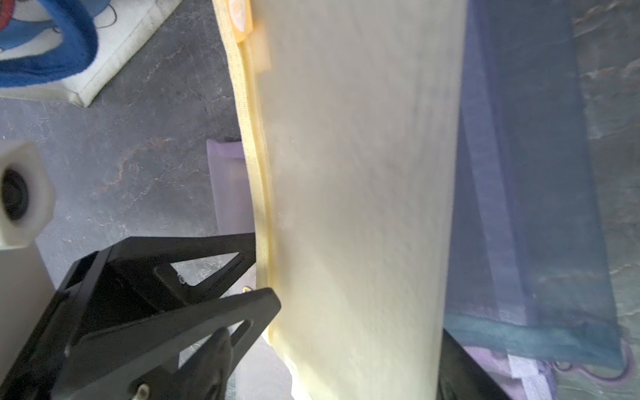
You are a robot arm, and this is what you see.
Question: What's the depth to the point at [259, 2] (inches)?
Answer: 4.3

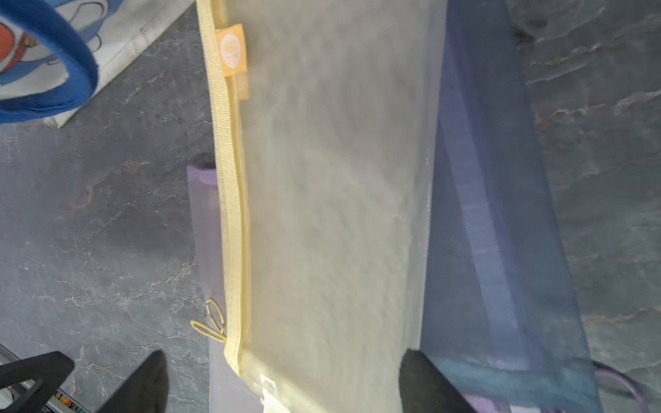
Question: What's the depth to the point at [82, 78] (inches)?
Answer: 5.2

